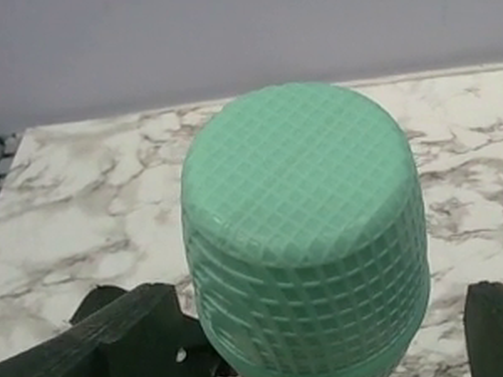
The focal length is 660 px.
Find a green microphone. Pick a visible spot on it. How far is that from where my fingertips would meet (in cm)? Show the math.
Where the fingertips would meet: pixel (321, 302), depth ≈ 14.9 cm
Green microphone: pixel (300, 193), depth ≈ 9.5 cm
Ahead = object depth - fingertip depth = 9.5 - 14.9 = -5.4 cm
Right of the fingertips ≈ -0.1 cm
Down from the fingertips ≈ -2.3 cm
Distance = sqrt(ahead^2 + right^2 + down^2) = sqrt((-5.4)^2 + (-0.1)^2 + (-2.3)^2) = 5.9 cm
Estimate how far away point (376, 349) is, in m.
0.115
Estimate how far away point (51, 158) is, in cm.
69.0
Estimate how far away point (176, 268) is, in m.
0.573
